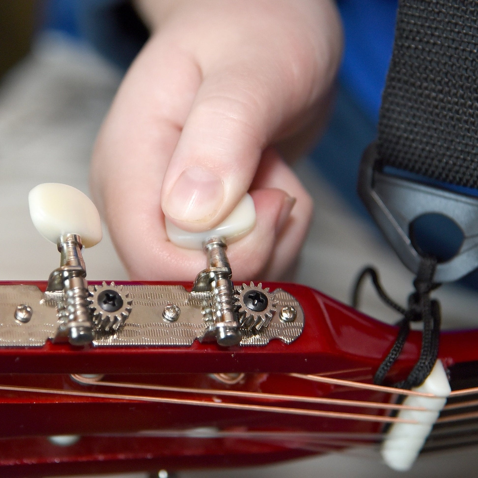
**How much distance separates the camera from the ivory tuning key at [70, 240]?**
18.8 cm.

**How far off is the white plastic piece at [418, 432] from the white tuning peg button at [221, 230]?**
7.7 cm.

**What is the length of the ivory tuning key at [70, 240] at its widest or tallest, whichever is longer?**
3.6 cm.

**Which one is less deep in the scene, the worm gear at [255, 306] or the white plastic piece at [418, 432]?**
The worm gear.

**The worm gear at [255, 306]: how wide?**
0.9 cm.

